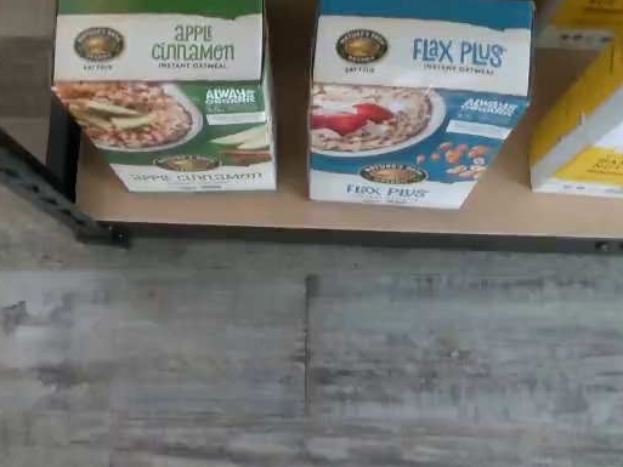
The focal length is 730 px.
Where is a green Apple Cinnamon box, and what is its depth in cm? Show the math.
Pixel: (163, 67)
Endpoints: (54, 90), (268, 87)
Size in pixels = sqrt((268 - 54)**2 + (90 - 87)**2) = 214 px
Physical size ~ 12.6 cm
Depth = focal length * physical size / size in pixels = 730 * 12.6 / 214 = 43.0 cm
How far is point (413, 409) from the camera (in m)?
0.666
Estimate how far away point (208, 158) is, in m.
0.530
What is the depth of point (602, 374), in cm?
66.3
